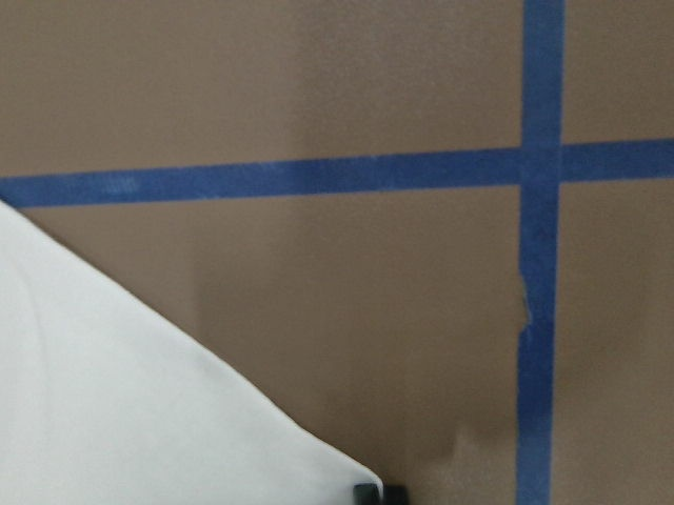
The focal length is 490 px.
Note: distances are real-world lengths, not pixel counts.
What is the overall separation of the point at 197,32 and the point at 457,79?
74 mm

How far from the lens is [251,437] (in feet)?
0.50

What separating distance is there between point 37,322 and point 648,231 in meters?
0.19

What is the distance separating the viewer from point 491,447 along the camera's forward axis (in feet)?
0.48

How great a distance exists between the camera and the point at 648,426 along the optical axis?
0.14 meters

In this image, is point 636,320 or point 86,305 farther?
point 86,305

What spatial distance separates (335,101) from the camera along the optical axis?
0.443 ft

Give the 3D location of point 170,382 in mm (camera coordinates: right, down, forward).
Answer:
(-54, 42, 155)

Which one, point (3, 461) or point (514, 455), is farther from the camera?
point (3, 461)

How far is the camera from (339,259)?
0.14 metres

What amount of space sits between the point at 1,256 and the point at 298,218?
98 mm

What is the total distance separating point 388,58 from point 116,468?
0.16m

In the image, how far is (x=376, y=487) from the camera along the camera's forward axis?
15.0 cm

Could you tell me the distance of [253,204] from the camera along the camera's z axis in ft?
0.47

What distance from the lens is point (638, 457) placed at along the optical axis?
0.14 m

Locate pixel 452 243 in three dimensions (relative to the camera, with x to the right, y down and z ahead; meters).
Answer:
(0.032, -0.002, 0.138)

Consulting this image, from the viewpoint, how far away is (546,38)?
12.5 cm

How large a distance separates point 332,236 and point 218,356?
0.06m

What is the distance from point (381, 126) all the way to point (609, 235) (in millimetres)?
68

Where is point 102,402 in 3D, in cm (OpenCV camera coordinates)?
(-7.7, 5.0, 16.0)
